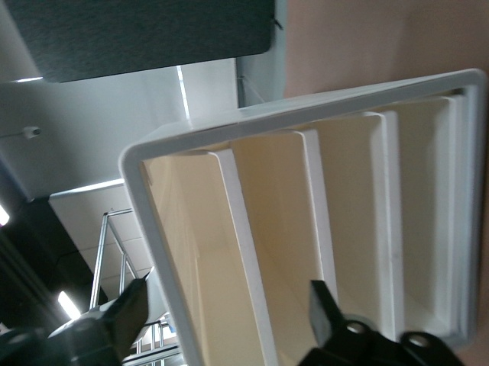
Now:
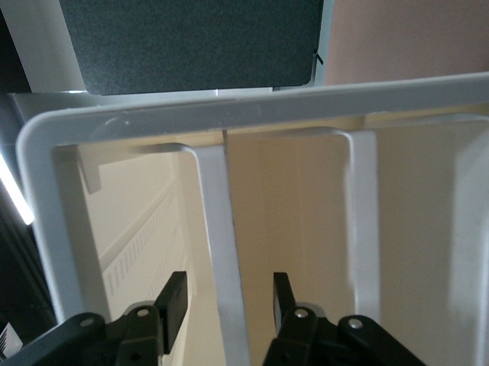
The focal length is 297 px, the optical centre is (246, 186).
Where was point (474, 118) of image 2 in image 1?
[372, 113]
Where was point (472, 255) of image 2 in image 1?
[383, 193]
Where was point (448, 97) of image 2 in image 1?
[354, 105]
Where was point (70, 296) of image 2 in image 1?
[154, 244]
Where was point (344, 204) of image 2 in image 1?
[304, 172]
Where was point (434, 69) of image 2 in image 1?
[365, 59]
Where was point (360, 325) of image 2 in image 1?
on the gripper
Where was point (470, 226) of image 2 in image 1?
[380, 176]
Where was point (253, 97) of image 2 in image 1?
[247, 121]
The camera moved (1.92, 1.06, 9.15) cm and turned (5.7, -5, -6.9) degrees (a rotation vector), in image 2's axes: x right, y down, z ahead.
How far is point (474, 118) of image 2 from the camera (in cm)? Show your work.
Same point in image 1: (372, 113)
Lens distortion: small
With the camera's turn undone = (372, 113) rotated by (-5.7, 5, 6.9) degrees = (408, 159)
Disparity in x = 408 - 474 = -66 px
Pixels from centre = 408 - 246 = 162 px
Depth = (focal length × move right - pixels from centre × move ahead) / disparity = (297 × 1.92 - 162 × 9.15) / (-66) = (570.24 - 1482.3) / (-66) = -912.06 / (-66) = 13.8 cm
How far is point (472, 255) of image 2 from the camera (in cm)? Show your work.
Same point in image 1: (383, 193)
Lens distortion: small
With the camera's turn undone = (383, 193) rotated by (-5.7, 5, 6.9) degrees = (414, 243)
Disparity in x = 414 - 472 = -58 px
Pixels from centre = 414 - 246 = 168 px
Depth = (focal length × move right - pixels from centre × move ahead) / disparity = (297 × 1.92 - 168 × 9.15) / (-58) = (570.24 - 1537.2) / (-58) = -966.96 / (-58) = 16.7 cm
